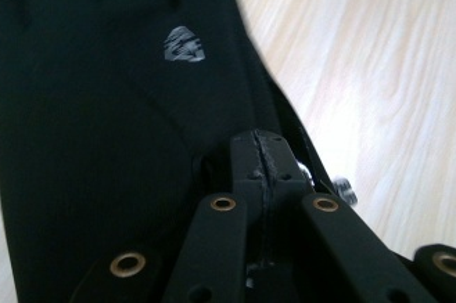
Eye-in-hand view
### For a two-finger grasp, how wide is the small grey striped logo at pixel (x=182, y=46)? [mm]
15mm

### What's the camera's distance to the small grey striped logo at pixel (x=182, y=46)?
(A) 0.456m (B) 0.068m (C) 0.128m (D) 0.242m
(C)

